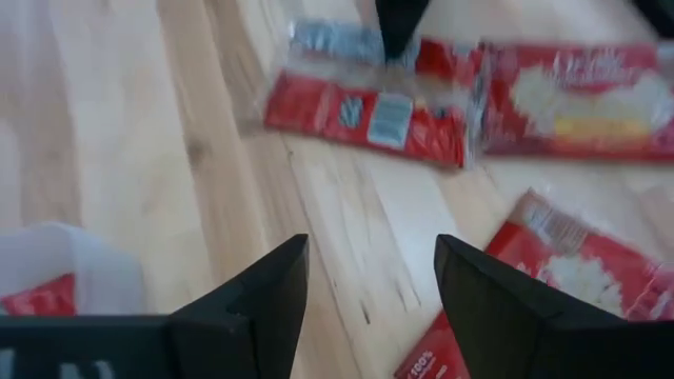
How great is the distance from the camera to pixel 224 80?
30.0 centimetres

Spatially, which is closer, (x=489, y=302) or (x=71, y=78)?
(x=489, y=302)

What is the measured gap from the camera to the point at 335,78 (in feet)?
0.957

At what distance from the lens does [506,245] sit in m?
0.235

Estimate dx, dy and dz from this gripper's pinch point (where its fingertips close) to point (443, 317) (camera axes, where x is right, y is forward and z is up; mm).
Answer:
(57, 116, -64)

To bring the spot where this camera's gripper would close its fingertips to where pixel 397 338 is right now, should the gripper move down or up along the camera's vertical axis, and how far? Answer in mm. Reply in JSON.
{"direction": "down", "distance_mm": 79}

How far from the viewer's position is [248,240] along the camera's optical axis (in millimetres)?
252

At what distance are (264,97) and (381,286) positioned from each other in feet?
0.597

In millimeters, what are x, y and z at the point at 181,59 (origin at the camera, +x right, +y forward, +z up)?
(-146, 310, 120)

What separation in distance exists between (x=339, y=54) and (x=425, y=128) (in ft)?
0.335

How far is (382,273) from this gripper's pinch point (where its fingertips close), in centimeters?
13.9

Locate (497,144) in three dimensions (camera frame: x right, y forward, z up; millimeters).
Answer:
(118, 259, 35)

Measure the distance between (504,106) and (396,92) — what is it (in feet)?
0.280

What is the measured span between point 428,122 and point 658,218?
181 mm

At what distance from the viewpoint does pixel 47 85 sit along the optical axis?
307 mm

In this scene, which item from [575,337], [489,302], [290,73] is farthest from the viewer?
[290,73]

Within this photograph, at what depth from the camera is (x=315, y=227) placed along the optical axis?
9.99 inches

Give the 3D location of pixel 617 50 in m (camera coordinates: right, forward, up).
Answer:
(0.226, 0.278, 0.116)

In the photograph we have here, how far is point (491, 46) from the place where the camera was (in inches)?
11.33

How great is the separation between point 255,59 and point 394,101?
131 millimetres

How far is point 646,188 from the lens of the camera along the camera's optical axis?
0.257 m

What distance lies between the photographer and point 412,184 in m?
0.263

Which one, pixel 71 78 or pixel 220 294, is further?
pixel 71 78

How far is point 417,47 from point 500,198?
0.143m

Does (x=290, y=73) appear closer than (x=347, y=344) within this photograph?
No

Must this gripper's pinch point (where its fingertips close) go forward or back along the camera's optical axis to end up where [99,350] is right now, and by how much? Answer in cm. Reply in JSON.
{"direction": "back", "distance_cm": 7.4}

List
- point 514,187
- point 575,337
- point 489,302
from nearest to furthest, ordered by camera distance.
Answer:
point 575,337
point 489,302
point 514,187
